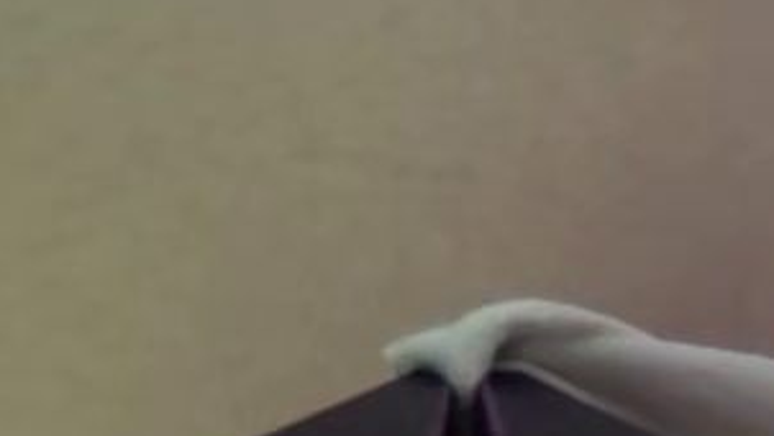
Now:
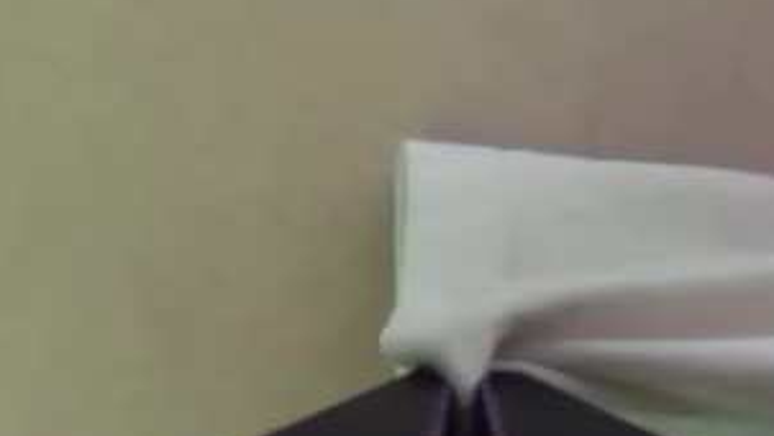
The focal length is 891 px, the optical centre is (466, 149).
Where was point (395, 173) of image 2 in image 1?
out of view
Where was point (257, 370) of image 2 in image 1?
out of view
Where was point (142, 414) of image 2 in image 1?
out of view
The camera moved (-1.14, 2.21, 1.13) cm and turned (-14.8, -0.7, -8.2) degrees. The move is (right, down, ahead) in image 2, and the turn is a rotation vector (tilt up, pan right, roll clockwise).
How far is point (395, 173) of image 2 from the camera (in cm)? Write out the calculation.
Match in image 1: out of view, so can't triangulate
Depth ≈ 20.6 cm
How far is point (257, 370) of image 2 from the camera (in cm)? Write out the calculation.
Match in image 1: out of view, so can't triangulate
Depth ≈ 18.5 cm
